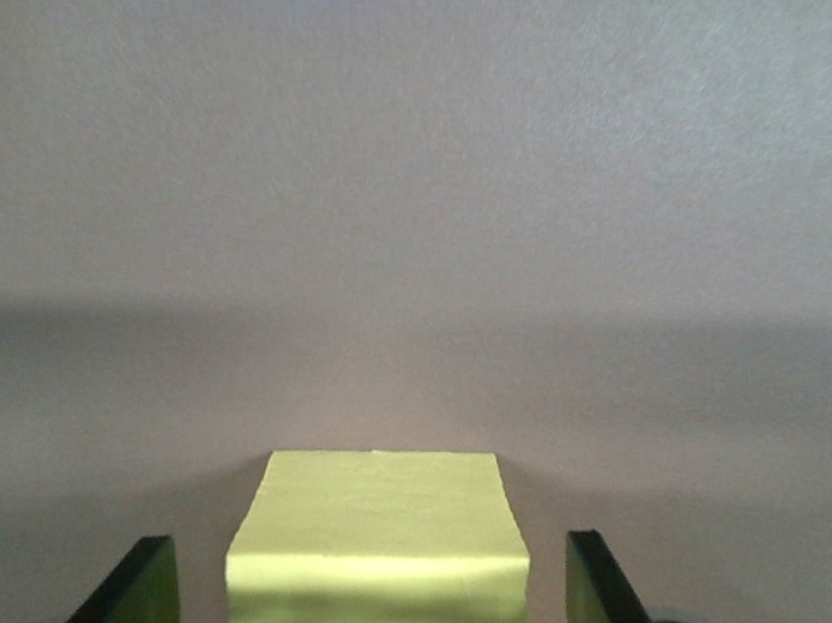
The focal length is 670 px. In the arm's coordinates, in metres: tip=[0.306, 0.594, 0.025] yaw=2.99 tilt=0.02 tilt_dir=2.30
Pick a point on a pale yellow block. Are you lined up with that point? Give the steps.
Pale yellow block: pixel (377, 567)
Where the gripper would land: (374, 541)
Offset right in the picture: about 0.002 m
Offset up in the picture: about 0.008 m (measured parallel to the ground, though from here the point appears below the landing spot)
Picture right, in the arm's axes = (cos(yaw), sin(yaw)) = (cos(2.99), sin(2.99)) = (-0.989, 0.151)
Picture up, in the arm's axes = (-sin(yaw), cos(yaw)) = (-0.151, -0.989)
Move = offset right * picture right + offset up * picture up = 0.002 * (-0.989, 0.151) + 0.008 * (-0.151, -0.989) = (-0.003, -0.008) m
New position = tip + move = (0.306, 0.594) + (-0.003, -0.008) = (0.303, 0.586) m
Distance to move = sqrt((-0.003)^2 + (-0.008)^2) = 0.009 m
Lined up (within 0.02 m)? 0.009 < 0.02, so yes
